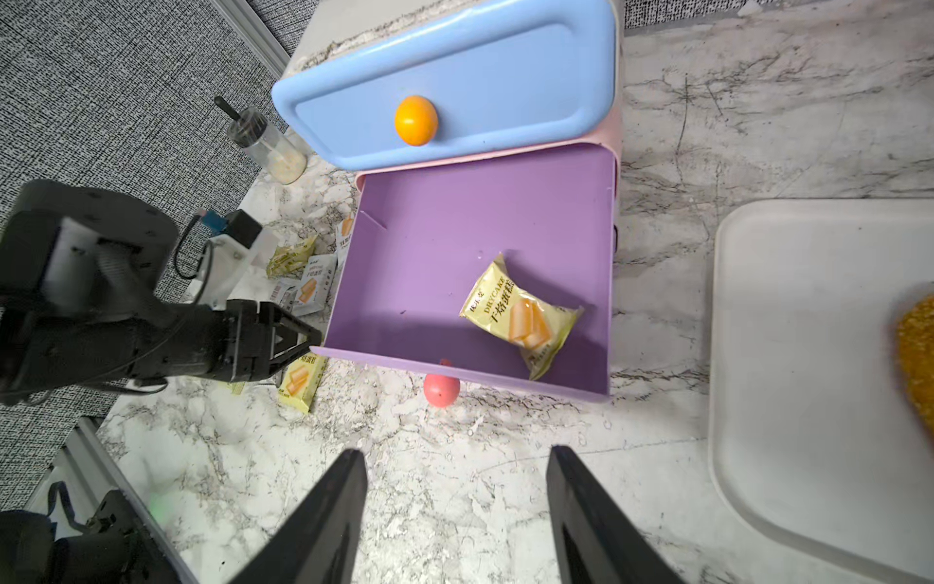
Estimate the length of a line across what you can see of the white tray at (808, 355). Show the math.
True size ≈ 22.3 cm
Edges: (820, 199), (820, 558)
Size in the image = 558 − 199 = 359 px
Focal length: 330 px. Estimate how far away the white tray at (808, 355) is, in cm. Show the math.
Depth = focal length × true size ÷ size in the image = 330 × 22.3 ÷ 359 = 20.5 cm
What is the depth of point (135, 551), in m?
0.371
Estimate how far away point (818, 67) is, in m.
0.302
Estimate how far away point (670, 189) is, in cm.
30.9
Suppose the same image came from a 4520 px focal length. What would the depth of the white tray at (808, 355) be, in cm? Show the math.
Depth = focal length × true size ÷ size in the image = 4520 × 22.3 ÷ 359 = 280.8 cm
